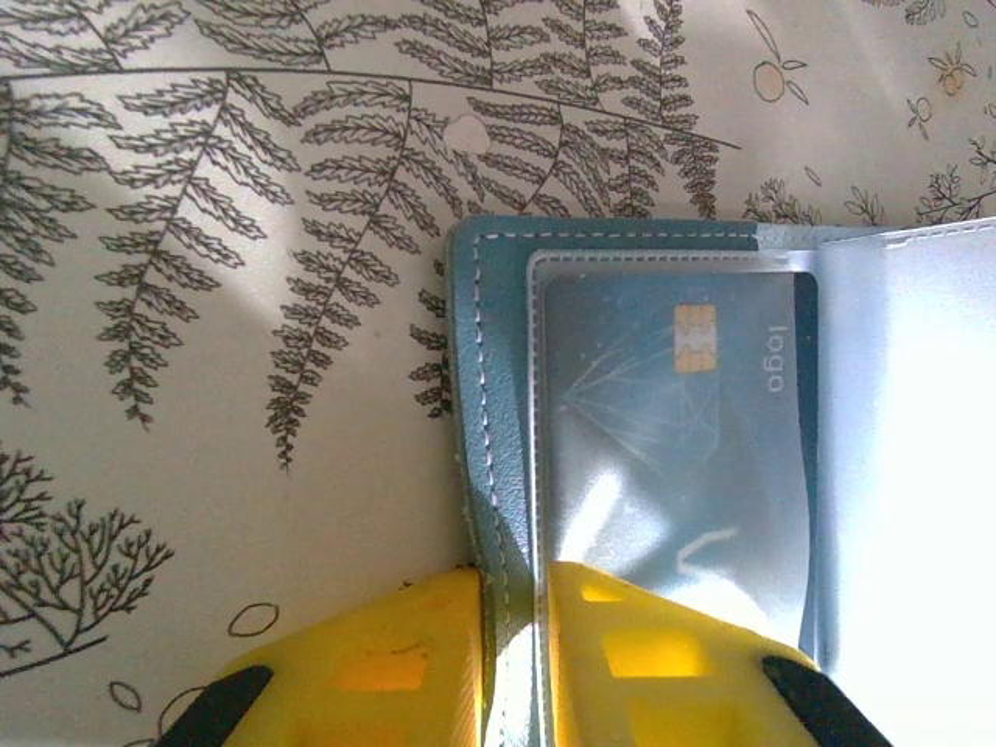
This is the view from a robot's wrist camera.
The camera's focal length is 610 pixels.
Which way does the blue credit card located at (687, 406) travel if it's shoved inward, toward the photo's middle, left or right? left
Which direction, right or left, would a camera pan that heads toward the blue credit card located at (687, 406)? right
